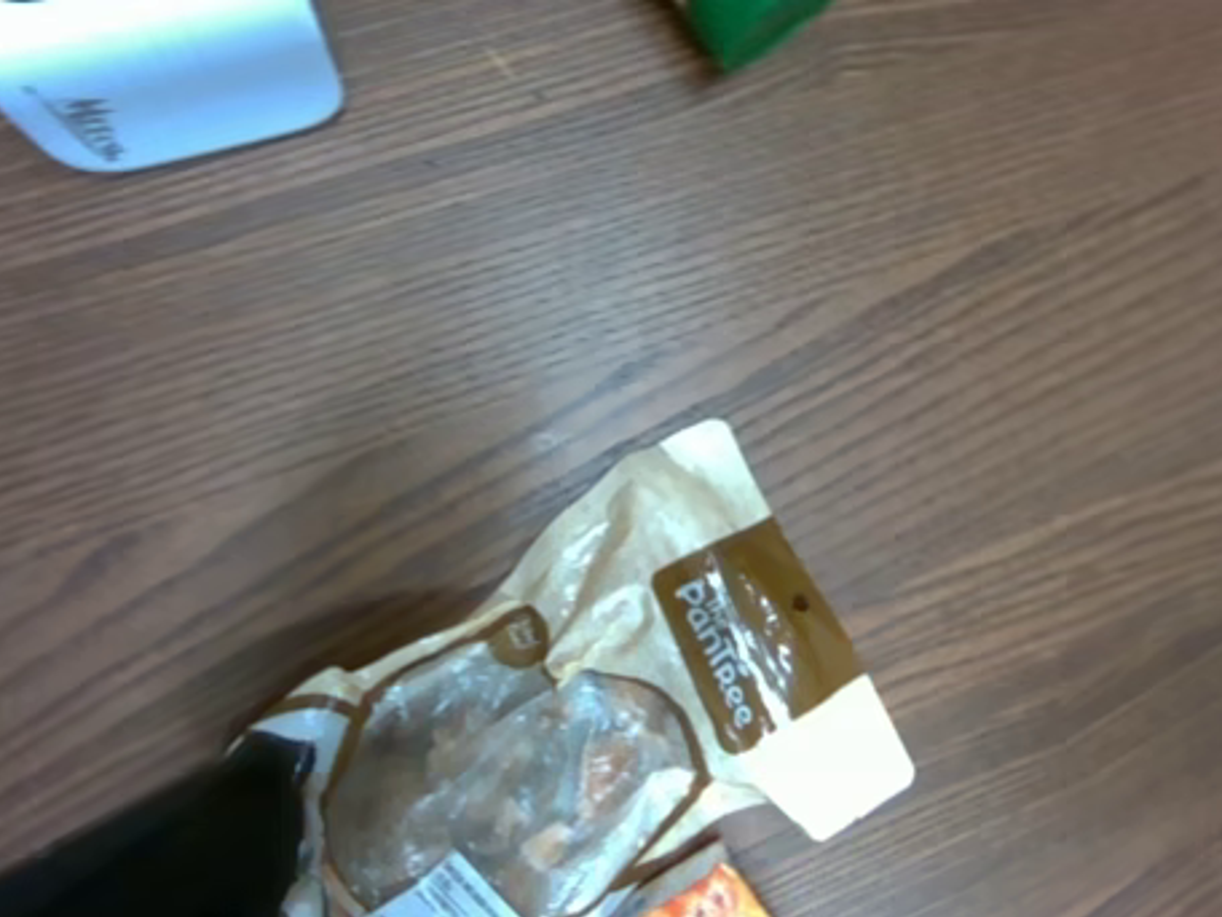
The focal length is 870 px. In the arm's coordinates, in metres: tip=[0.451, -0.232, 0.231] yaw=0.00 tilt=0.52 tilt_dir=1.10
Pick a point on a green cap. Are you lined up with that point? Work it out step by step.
Green cap: at (751, 38)
Spot straight below the gripper: (567, 584)
Error right in the picture ≈ 0.064 m
Error up in the picture ≈ 0.198 m
Picture right, in the arm's axes = (cos(yaw), sin(yaw)) = (cos(0.00), sin(0.00)) = (1.000, 0.000)
Picture up, in the arm's axes = (-sin(yaw), cos(yaw)) = (0.000, 1.000)
Move = error right * picture right + error up * picture up = 0.064 * (1.000, 0.000) + 0.198 * (0.000, 1.000) = (0.064, 0.198) m
New position = tip + move = (0.451, -0.232) + (0.064, 0.198) = (0.515, -0.034) m
Distance to move = sqrt(0.064^2 + 0.198^2) = 0.208 m
Lined up (within 0.02 m)? 0.208 >= 0.02, so no
